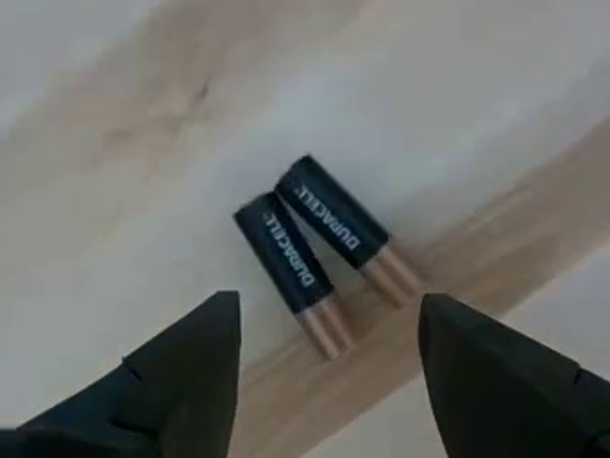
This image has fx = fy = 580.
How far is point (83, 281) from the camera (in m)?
0.18
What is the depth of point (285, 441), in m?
0.17
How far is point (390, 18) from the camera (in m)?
0.17
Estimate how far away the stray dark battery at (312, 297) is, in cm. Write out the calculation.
Physical size ≈ 4.8 cm
Opposite edges: (252, 203), (345, 349)
Size in the image = √((345 − 252)² + (349 − 203)²) = 173 px
Depth = focal length × physical size ÷ size in the image = 580 × 4.8 ÷ 173 = 16.1 cm
